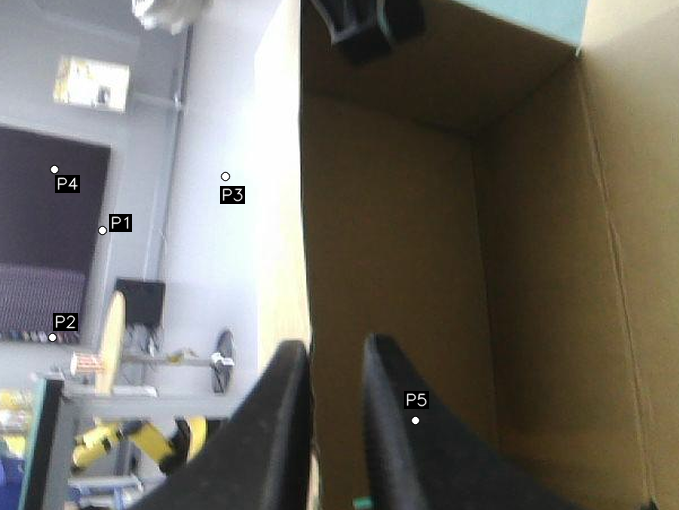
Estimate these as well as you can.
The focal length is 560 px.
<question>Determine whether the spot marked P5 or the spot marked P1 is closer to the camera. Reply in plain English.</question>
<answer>In this photo, of the spot marked P5 and the spot marked P1, the one closer to the camera is the spot marked P5.</answer>
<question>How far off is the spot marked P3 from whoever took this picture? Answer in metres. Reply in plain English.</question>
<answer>The spot marked P3 appears at a camera distance of 4.97 meters.</answer>
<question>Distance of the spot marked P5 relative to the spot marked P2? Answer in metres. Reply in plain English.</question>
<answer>Measured point to point, the spot marked P2 and the spot marked P5 are 6.00 meters apart.</answer>
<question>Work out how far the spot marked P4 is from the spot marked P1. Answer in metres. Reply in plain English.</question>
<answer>A string stretched from the spot marked P4 to the spot marked P1 would measure 0.74 meters.</answer>
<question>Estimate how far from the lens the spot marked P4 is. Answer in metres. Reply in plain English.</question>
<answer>The range from the camera to the spot marked P4 is 5.50 meters.</answer>
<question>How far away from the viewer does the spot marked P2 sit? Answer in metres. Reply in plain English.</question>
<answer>The camera depth at the spot marked P2 is 5.36 meters.</answer>
